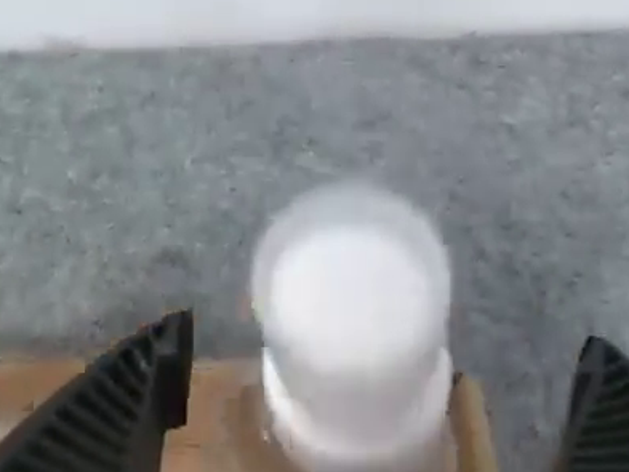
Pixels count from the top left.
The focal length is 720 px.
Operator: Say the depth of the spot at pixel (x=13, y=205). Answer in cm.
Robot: 30.8 centimetres.
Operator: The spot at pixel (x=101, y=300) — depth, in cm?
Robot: 28.7 centimetres.
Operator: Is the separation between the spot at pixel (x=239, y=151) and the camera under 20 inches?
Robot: Yes.
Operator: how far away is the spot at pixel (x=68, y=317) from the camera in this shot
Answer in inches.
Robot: 11.1 inches.
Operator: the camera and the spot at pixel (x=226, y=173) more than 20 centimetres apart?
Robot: Yes.
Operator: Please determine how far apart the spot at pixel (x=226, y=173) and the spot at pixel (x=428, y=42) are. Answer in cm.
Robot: 12.3 centimetres.
